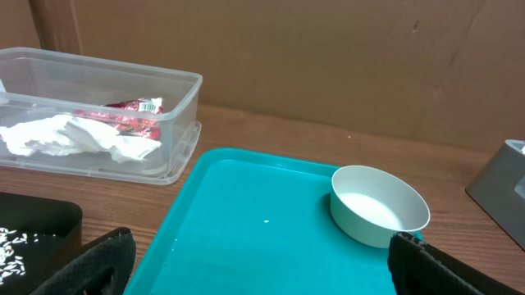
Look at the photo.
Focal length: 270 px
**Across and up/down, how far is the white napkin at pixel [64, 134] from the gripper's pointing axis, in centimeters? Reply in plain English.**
The gripper should go 25.1cm left and 5.9cm down.

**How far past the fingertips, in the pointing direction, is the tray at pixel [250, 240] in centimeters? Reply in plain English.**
15.2cm more.

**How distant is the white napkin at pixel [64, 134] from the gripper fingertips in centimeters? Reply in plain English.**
My estimate: 34.9cm.

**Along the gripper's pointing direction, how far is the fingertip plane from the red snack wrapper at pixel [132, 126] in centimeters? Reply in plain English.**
About 22.8cm along the axis.

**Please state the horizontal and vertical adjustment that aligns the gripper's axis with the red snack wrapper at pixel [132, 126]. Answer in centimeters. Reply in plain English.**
The gripper should go 15.8cm left and 4.5cm down.

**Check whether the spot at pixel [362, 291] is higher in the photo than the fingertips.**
No.

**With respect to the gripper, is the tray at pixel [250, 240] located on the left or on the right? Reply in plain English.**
Left, I think.

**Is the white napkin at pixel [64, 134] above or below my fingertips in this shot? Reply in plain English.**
The white napkin at pixel [64, 134] appears above the fingertips in the shot.

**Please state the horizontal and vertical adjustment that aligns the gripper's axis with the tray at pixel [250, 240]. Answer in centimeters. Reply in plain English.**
Shift 1.4cm left and 15.2cm down.

